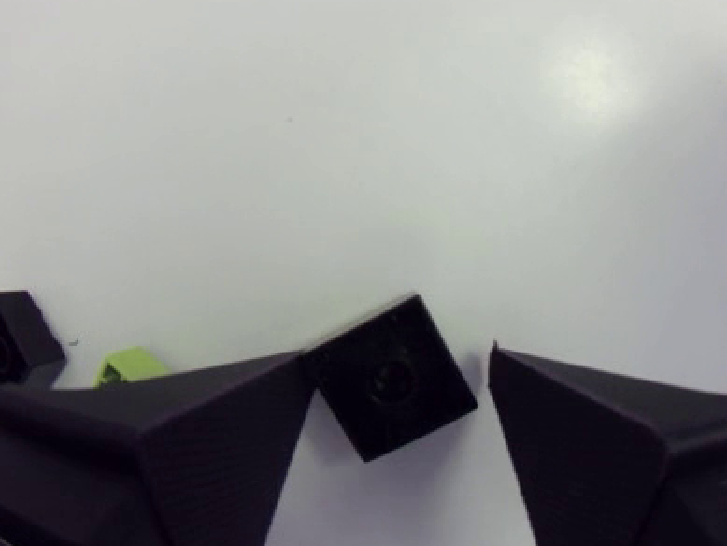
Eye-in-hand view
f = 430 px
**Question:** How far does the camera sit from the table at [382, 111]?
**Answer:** 11.7 cm

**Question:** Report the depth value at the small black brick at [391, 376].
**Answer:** 10.6 cm

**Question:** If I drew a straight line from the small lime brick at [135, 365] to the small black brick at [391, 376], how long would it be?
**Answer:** 7.2 cm

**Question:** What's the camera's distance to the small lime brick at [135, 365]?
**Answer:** 10.8 cm

